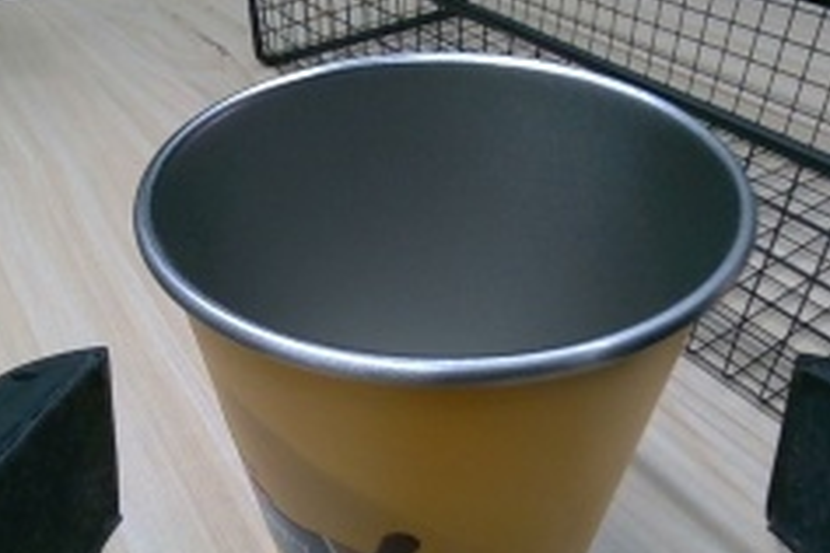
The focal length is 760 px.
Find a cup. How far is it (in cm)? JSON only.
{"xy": [446, 229], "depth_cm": 15.8}
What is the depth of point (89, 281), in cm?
28.0
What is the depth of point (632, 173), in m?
0.130
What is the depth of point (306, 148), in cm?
14.2
